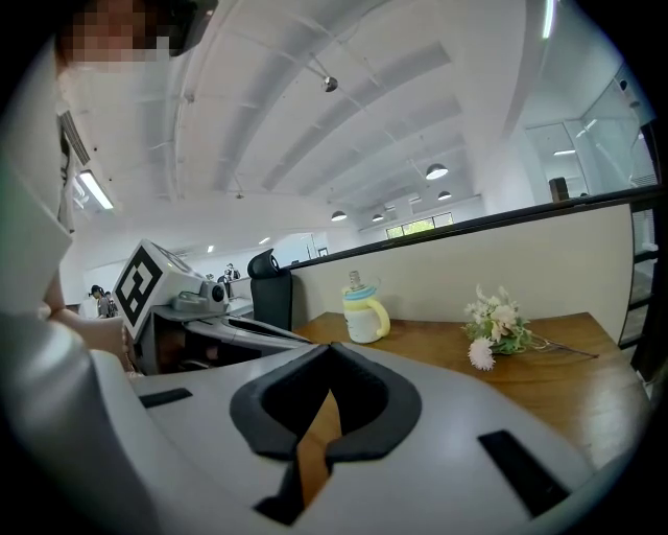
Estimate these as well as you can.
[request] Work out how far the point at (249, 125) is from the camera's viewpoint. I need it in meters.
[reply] ~2.066 meters
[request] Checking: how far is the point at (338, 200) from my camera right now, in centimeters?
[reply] ~562.4 centimeters
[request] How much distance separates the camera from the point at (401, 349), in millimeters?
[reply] ~365 millimeters
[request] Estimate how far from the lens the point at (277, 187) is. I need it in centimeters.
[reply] ~433.6 centimeters
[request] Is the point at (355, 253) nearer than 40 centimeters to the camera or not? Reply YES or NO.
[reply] NO
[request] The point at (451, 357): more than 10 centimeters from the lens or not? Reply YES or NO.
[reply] YES
